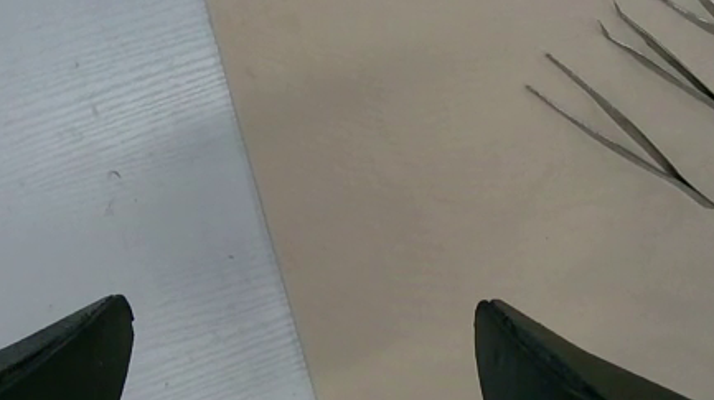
(1) What distance is the tweezers located at 662,168 from the camera at?
Solution: 36.9 centimeters
(2) How far should you strafe to line up with the tweezers located at 662,168?
Solution: Right by 19.4 centimeters
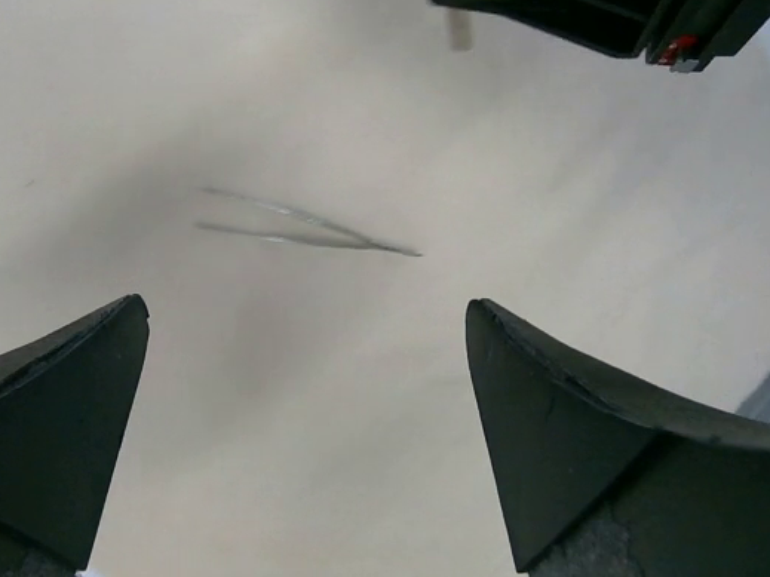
(3) What distance is the tweezers from the camera at?
Solution: 35.5 centimeters
(4) How far should you strafe to line up with the tweezers?
Solution: Right by 2.1 centimeters
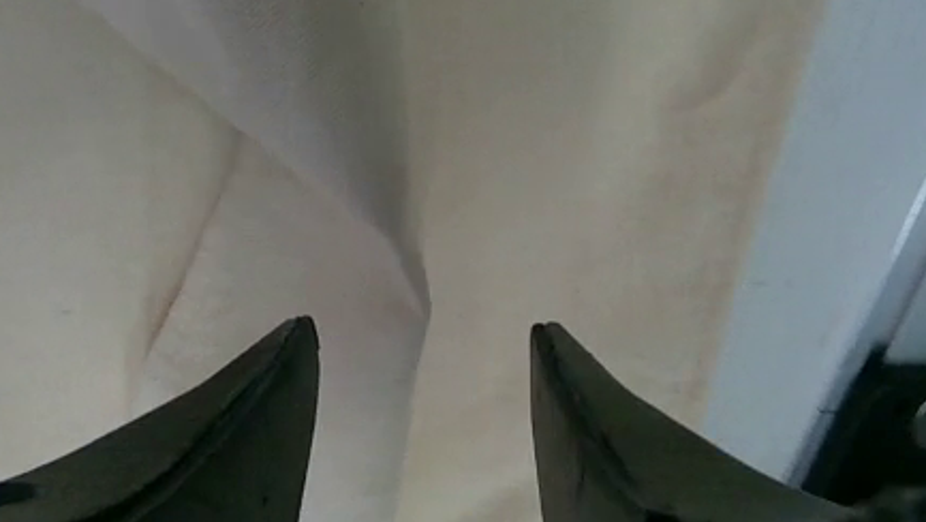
(5) What distance is the cloth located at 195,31 from the camera at?
Solution: 18.1 centimeters
(6) How far should you strafe to line up with the cloth?
Solution: Left by 5.2 centimeters
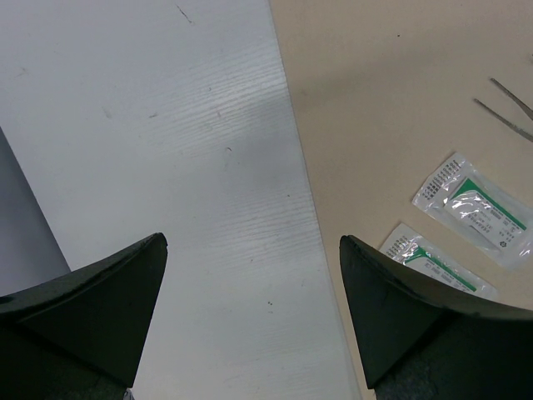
(7) What distance is the tweezers from the camera at?
Solution: 28.6 centimeters
(8) How far should you strafe to line up with the tweezers?
Solution: Right by 23.4 centimeters
